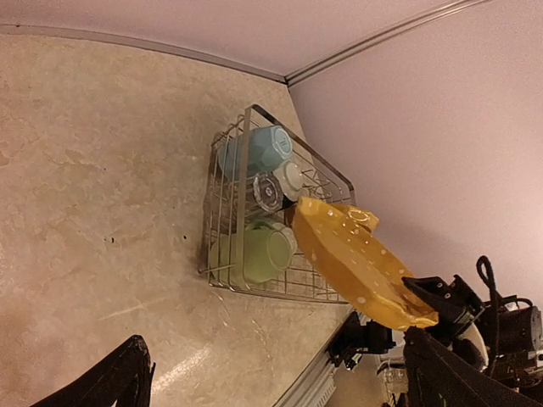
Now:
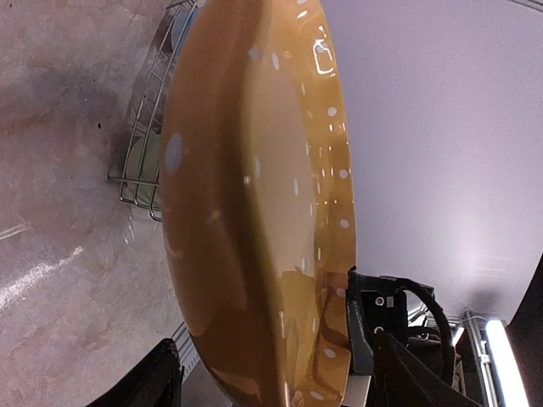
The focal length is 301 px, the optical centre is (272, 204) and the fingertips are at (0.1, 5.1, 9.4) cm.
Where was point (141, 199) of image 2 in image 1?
[222, 281]
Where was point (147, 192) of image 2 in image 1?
[225, 274]
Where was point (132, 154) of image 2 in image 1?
[212, 252]
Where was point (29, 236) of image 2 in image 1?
[145, 313]
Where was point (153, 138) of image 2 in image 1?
[223, 239]
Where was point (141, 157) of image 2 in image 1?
[218, 252]
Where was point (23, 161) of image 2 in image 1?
[135, 263]
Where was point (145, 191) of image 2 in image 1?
[224, 273]
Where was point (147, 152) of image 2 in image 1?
[221, 248]
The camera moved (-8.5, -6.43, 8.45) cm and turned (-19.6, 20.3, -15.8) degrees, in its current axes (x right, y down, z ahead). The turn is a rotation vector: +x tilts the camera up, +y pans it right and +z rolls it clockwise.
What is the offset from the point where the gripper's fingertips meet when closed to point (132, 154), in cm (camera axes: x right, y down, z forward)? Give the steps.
In image 1: (212, 252)
Lens distortion: too large to triangulate
Depth by eye ≈ 28.8 cm
Right of the camera ≈ -14.6 cm
Down from the camera ≈ -5.2 cm
Offset = (right, down, depth) − fingertips = (-14.6, -5.2, 28.8) − (0.1, 5.1, 9.4) = (-14.7, -10.3, 19.4) cm
If I closed now, would that point be between the fingertips? no
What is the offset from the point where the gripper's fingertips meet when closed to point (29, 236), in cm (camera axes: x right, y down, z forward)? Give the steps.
In image 1: (145, 313)
Lens distortion: large, but it mostly cancels out here
Corrected for the turn = (145, 313) rotated by (19.6, -20.3, 15.8) degrees = (-16, 157)
Shift in y = 157 − 236 = -79 px
Pixels from centre = 157 − 204 = -47 px
Depth = (focal length × move down − pixels from centre × move ahead) ÷ shift = (301 × (-6.43) − (-47) × 8.45) ÷ (-79) = (-1935.43 − (-397.15)) ÷ (-79) = -1538.28 ÷ (-79) = 19.5 cm
Right of the camera ≈ -20.6 cm
Down from the camera ≈ 2.8 cm
Offset = (right, down, depth) − fingertips = (-20.6, 2.8, 19.5) − (0.1, 5.1, 9.4) = (-20.7, -2.3, 10.1) cm
If I closed now, would that point be between the fingertips? no
